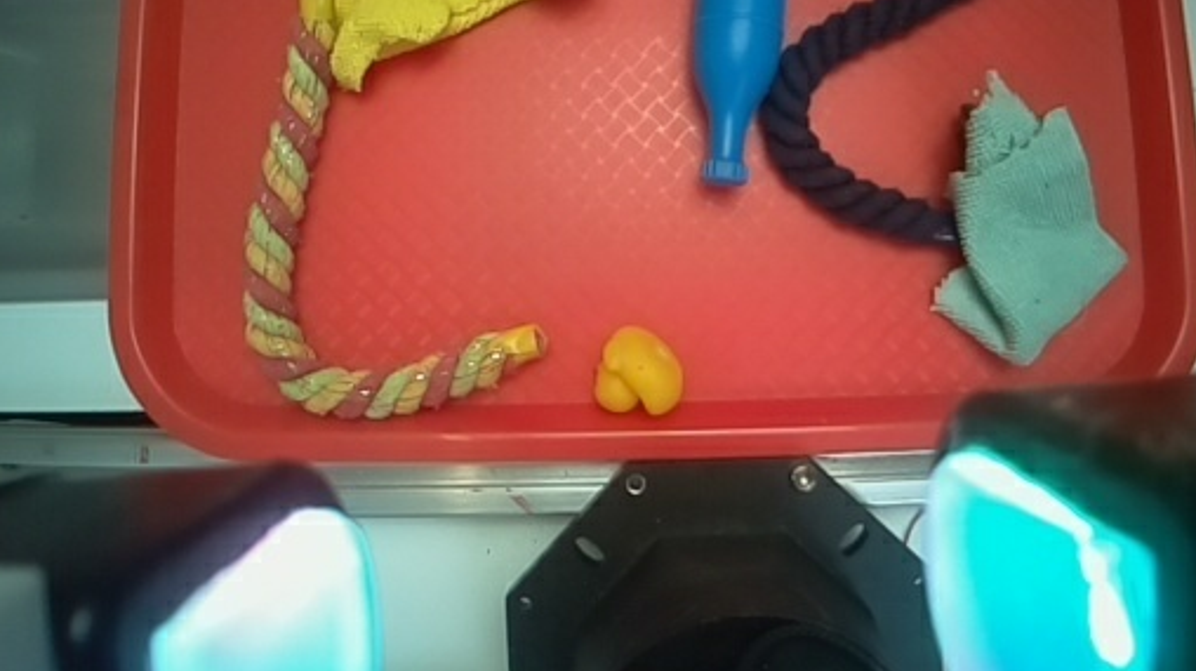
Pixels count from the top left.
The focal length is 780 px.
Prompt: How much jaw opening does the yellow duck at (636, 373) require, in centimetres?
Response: I'd estimate 2.9 centimetres.

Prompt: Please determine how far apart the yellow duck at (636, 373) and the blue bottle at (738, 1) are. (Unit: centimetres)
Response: Around 12.9 centimetres.

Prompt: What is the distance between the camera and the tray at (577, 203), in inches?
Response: 10.9 inches from the camera.

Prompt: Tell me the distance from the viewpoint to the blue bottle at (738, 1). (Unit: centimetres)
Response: 26.0 centimetres, roughly.

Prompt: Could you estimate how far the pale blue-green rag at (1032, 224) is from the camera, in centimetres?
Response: It's about 26.8 centimetres away.

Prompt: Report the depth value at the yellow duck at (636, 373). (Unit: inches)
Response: 10.2 inches, roughly.

